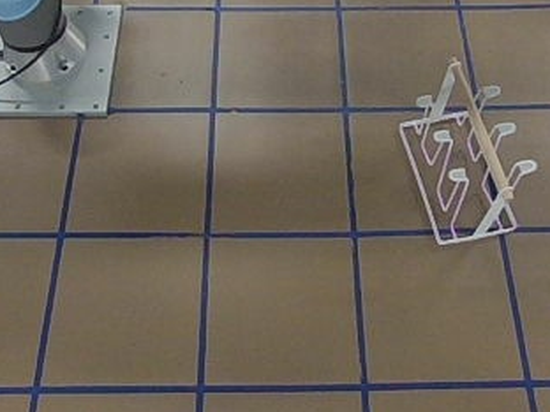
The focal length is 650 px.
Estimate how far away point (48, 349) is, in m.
0.975
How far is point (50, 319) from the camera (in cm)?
99.8
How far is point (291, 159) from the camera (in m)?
1.131
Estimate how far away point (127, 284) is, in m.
1.024
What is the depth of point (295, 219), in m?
1.076
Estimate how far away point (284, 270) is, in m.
1.033
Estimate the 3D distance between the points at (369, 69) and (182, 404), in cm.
66.5
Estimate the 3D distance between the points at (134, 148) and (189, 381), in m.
0.409
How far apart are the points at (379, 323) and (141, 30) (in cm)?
70.7
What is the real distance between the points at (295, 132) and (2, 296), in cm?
54.7
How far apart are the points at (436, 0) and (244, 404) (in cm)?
84.3
